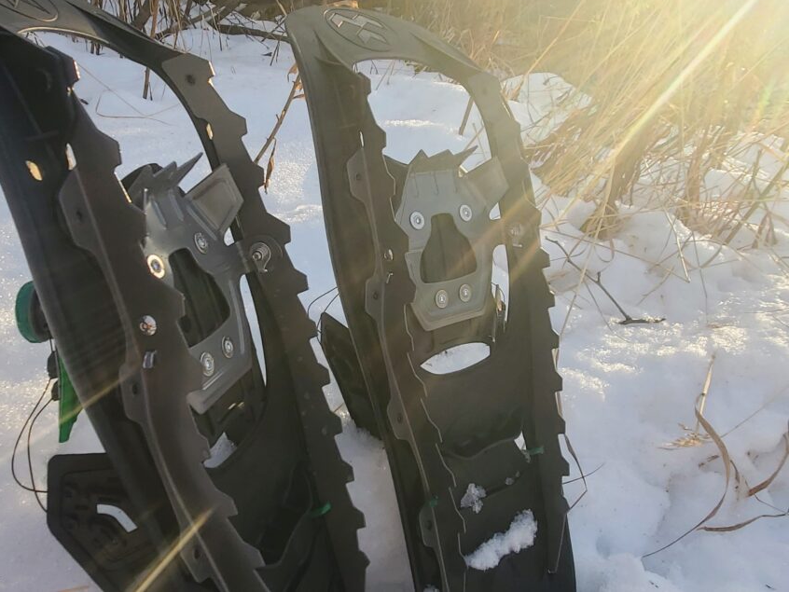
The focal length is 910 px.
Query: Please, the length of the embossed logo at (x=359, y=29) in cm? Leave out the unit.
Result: 7.0
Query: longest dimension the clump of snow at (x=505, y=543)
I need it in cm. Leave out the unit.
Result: 7.5
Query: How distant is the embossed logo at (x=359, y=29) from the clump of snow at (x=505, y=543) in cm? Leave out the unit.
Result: 51.4
